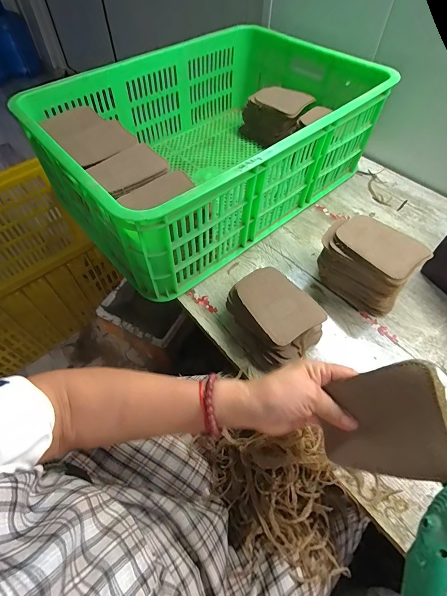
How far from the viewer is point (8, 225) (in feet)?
3.846

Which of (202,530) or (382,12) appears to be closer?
(202,530)

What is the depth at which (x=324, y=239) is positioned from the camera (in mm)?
512

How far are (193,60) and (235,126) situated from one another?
0.650ft

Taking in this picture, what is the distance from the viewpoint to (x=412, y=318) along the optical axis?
520 millimetres

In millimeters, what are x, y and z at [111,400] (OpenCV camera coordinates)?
(-113, 102, 306)

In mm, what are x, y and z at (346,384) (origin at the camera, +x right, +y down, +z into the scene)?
(121, 85, 317)

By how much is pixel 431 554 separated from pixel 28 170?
1.414 meters

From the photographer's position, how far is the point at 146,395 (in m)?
0.314

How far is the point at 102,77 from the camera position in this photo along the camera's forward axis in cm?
59.6

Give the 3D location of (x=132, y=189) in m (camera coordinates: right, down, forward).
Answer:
(-0.138, -0.163, 0.449)

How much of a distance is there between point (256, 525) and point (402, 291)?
1.391ft

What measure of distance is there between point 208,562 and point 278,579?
100 mm

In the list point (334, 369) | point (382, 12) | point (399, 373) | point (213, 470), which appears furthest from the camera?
point (382, 12)

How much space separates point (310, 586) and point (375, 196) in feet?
2.278

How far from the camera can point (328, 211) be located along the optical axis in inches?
26.26

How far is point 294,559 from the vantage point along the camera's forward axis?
0.390 m

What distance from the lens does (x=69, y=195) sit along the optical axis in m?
0.560

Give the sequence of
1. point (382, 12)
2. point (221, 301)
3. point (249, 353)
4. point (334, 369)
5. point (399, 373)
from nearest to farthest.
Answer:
point (399, 373)
point (334, 369)
point (249, 353)
point (221, 301)
point (382, 12)

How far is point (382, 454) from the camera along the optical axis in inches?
11.33

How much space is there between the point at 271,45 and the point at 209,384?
821 mm

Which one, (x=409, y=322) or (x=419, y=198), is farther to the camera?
(x=419, y=198)

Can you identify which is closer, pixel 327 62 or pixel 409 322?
pixel 409 322
